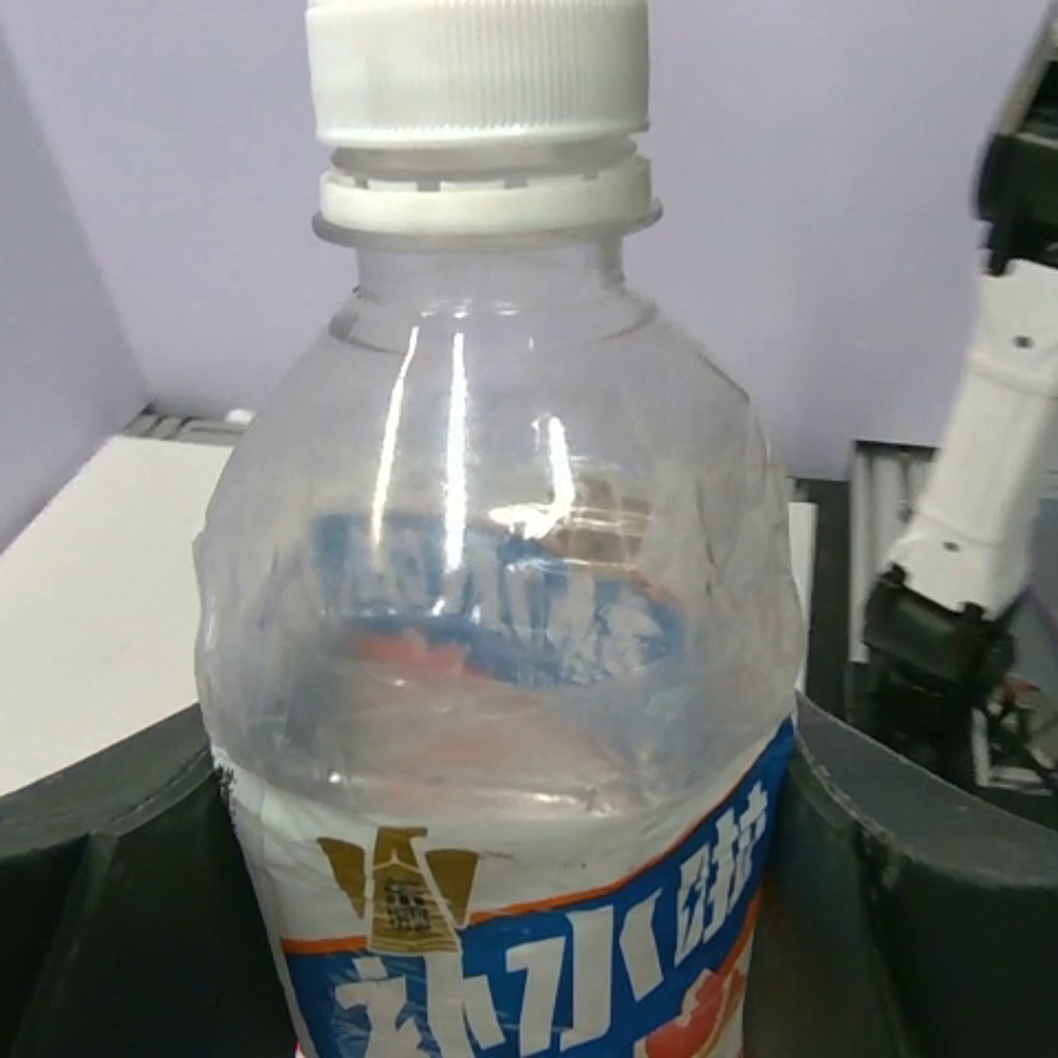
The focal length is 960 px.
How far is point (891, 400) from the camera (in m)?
0.832
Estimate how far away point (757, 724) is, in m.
0.094
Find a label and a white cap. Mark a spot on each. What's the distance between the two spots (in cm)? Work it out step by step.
Label: at (580, 970), depth ≈ 9.1 cm
White cap: at (457, 82), depth ≈ 7.6 cm
Difference in the image plane ≈ 7.8 cm
Depth difference = 9.1 − 7.6 = 1.5 cm
Straight-line distance = √(difference in the image plane² + depth difference²) = √(7.8² + 1.5²) = 7.9 cm
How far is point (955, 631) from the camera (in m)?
0.534
